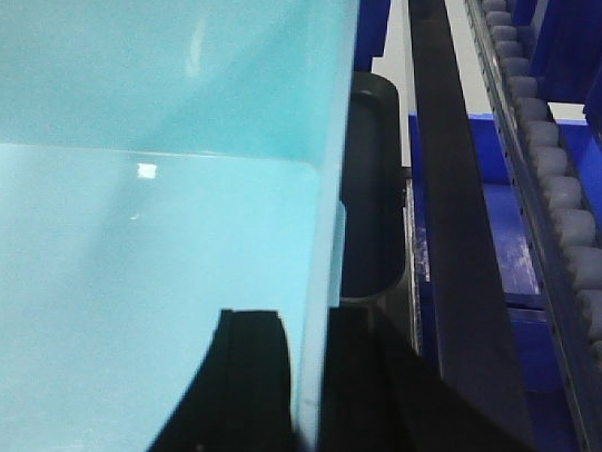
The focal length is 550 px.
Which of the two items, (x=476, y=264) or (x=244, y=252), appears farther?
(x=476, y=264)

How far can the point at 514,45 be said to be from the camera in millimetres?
547

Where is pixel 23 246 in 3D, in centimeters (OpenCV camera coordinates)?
(-10.8, 0.8, 21.7)

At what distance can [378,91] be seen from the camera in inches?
18.05

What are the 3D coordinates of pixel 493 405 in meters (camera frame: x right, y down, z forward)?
(0.096, 0.090, 0.283)

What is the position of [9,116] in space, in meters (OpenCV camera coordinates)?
(-0.120, -0.045, 0.226)

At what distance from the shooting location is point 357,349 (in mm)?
98

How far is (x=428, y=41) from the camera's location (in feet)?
1.596

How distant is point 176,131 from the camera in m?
0.227

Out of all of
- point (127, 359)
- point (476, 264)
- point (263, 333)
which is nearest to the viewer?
point (263, 333)

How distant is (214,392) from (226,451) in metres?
0.013

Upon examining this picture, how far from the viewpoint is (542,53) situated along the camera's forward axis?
0.474 metres

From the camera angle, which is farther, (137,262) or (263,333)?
(137,262)

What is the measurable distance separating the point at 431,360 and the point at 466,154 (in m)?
0.155

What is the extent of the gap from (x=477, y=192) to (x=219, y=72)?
0.206m

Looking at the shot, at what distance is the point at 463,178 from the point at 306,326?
29.3cm

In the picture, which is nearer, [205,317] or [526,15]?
[205,317]

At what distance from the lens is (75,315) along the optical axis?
211 millimetres

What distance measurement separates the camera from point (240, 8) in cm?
21.4

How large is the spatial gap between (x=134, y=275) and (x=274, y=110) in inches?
3.45

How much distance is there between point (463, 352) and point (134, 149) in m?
0.202

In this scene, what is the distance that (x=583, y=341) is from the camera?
32.4 cm

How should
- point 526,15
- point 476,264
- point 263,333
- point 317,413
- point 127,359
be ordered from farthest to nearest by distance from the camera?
point 526,15, point 476,264, point 127,359, point 263,333, point 317,413
